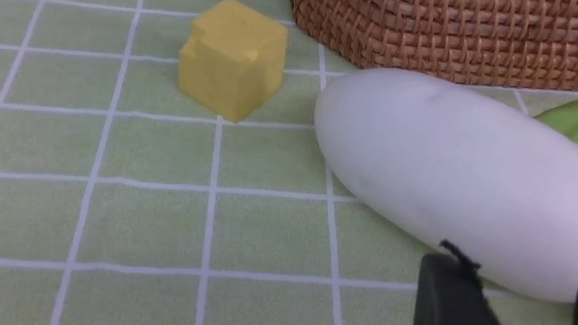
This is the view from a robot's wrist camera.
Input: how far is point <6, 44> from the yellow cube at <232, 59> in real life
[millimetres]
Output: 118
Input: how far is point <287, 290> from the radish at <475, 184> in real life
[millimetres]
Output: 74
Input: how far is point <498, 95> from point <221, 88> in real life
[millimetres]
Output: 134
Input: how far is point <77, 206> from point <510, 59> in real life
[millimetres]
Output: 201
Input: How far does the camera sit from the yellow cube at <232, 59>? [millimetres]
Output: 263
Input: Tell me the distance from the camera to point <438, 162>. [millimetres]
Output: 219
Input: Along the viewing direction, how far away is point <498, 95>? [millimetres]
Output: 317
Input: Farther one, point <77, 206> or the radish at <475, 184>?
Output: point <77, 206>
